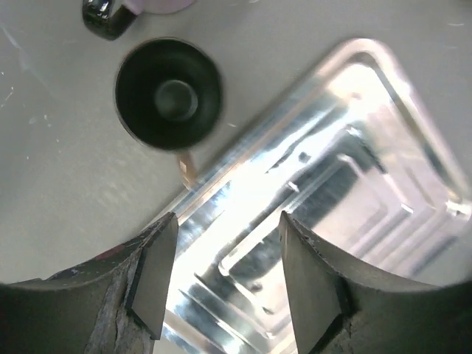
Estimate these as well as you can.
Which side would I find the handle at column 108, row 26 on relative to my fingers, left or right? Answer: left
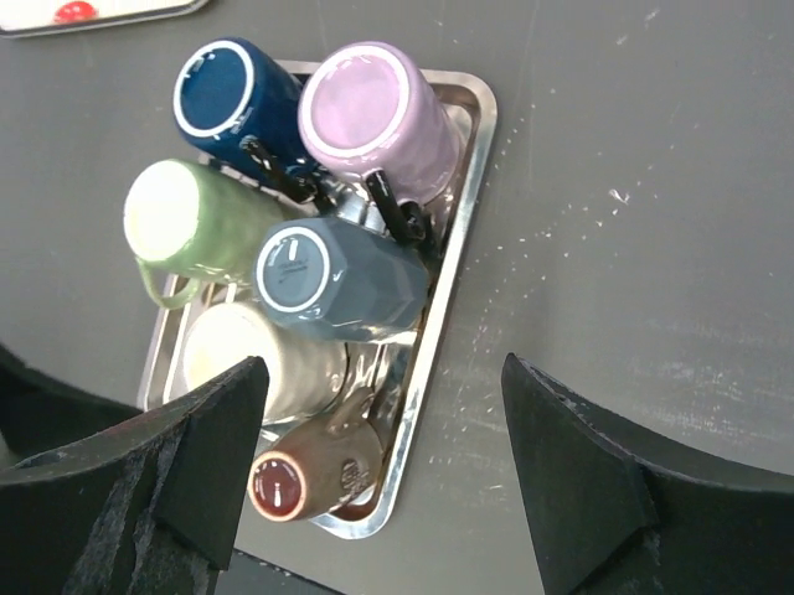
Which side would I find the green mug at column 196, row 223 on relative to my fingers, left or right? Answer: left
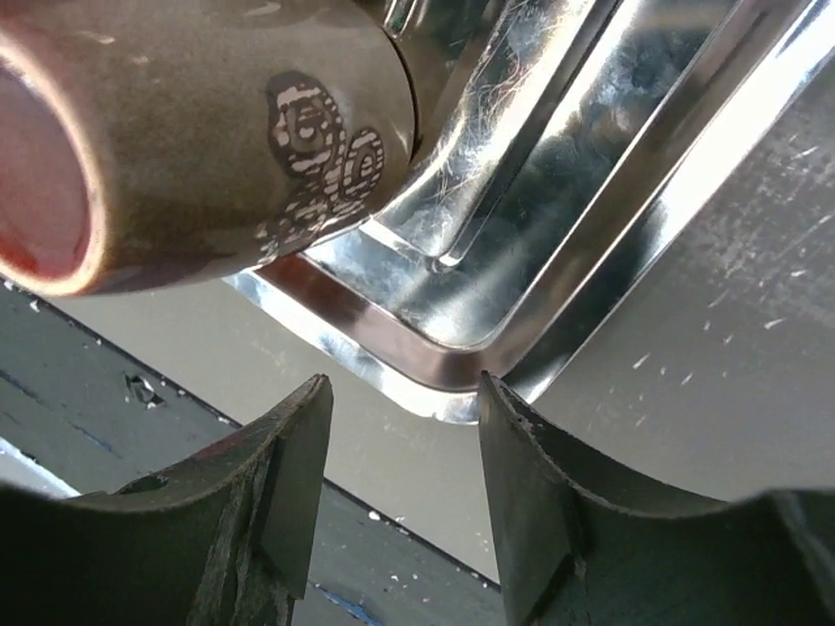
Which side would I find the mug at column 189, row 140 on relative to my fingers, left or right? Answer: left
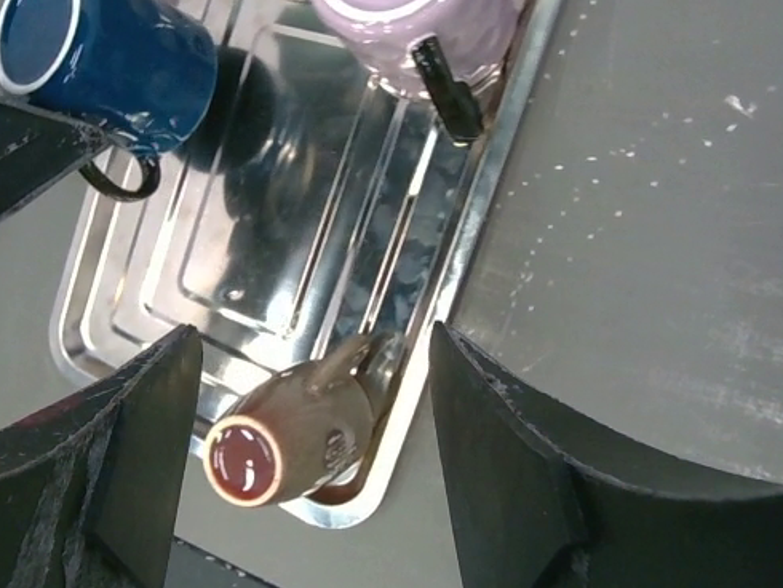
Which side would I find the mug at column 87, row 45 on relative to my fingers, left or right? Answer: left
